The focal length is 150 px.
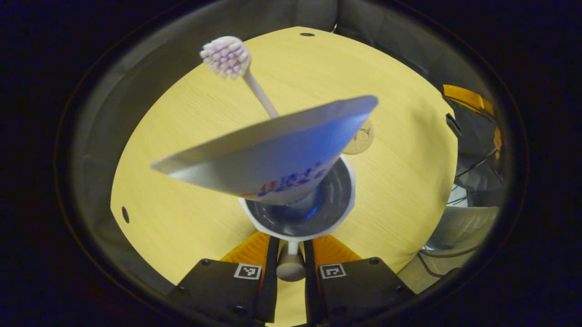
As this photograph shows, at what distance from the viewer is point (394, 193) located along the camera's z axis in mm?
209

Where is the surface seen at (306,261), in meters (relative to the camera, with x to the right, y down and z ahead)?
(0.011, 0.076, 0.081)

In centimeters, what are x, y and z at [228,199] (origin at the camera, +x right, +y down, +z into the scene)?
(-10.1, 6.2, 21.6)

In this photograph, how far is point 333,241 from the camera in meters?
0.108

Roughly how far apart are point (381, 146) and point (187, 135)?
38.9 cm

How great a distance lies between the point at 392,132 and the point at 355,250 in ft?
0.859

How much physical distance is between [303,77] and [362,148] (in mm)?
219

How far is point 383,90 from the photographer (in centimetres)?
26.4

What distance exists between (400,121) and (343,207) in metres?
0.294

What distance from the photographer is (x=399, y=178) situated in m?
0.215

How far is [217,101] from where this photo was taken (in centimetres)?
26.3

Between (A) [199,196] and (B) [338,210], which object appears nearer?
(B) [338,210]

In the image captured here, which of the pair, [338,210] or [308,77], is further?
[308,77]

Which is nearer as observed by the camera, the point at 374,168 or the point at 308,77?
the point at 374,168

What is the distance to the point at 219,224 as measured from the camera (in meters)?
0.206

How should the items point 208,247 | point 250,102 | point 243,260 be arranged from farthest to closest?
point 250,102 → point 208,247 → point 243,260

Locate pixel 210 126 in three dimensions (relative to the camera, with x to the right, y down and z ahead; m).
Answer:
(-0.160, -0.090, 0.249)

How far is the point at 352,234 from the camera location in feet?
0.646

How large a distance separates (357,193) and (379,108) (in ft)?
0.698

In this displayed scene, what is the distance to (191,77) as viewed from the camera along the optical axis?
0.297 metres

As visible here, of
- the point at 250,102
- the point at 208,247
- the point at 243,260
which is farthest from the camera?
the point at 250,102

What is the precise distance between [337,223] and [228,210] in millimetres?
186

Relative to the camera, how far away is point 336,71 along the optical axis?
27.7 centimetres
